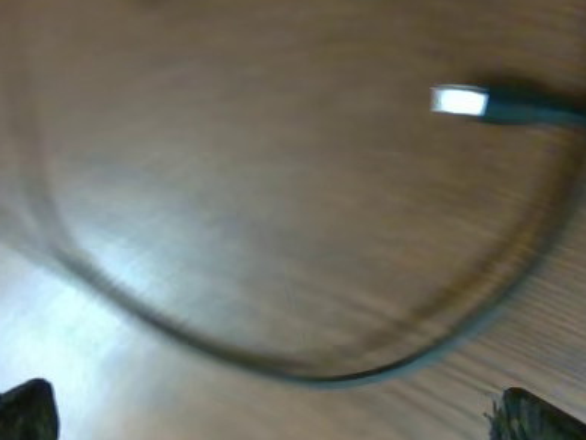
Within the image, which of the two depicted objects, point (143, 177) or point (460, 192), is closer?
point (460, 192)

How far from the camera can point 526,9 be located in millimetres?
124

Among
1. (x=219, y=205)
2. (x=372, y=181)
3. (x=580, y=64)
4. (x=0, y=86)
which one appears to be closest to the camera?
(x=580, y=64)

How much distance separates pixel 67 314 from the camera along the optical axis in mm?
211

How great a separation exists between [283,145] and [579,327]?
0.321ft

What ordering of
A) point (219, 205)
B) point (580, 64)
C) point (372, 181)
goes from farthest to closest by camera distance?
point (219, 205)
point (372, 181)
point (580, 64)

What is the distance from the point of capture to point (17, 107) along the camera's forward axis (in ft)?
0.669

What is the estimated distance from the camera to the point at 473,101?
13.2 cm

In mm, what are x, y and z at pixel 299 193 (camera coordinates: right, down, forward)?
(2, -8, 157)

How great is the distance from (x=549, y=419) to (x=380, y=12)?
109mm

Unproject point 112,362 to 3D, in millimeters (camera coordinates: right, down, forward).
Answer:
(-77, 61, 205)

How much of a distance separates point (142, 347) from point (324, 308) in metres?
0.083

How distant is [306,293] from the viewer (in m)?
0.161

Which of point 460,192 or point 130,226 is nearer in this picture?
point 460,192

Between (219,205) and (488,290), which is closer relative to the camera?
(488,290)

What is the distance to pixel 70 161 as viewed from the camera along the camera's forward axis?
0.643 feet

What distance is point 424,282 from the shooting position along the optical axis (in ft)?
0.475

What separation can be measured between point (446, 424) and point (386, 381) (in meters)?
0.021

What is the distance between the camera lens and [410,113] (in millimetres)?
139

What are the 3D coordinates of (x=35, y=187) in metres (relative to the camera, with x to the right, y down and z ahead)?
(-0.111, -0.014, 0.207)

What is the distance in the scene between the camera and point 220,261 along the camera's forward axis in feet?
0.569

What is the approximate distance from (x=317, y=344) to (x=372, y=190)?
55 millimetres
